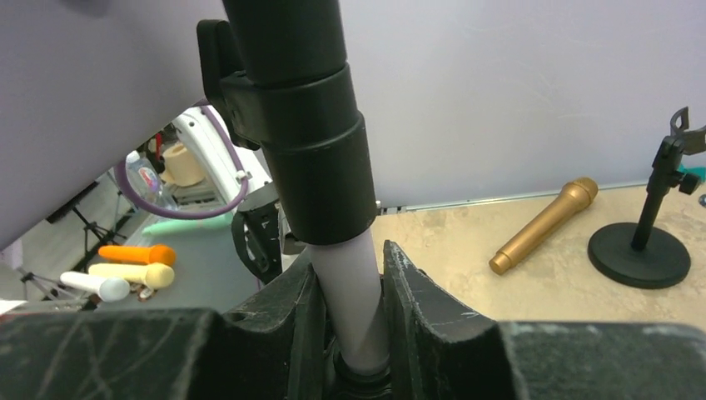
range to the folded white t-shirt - Not in the image
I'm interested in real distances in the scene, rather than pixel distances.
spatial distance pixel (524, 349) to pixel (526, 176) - 72.6 centimetres
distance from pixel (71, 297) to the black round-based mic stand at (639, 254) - 101.0 centimetres
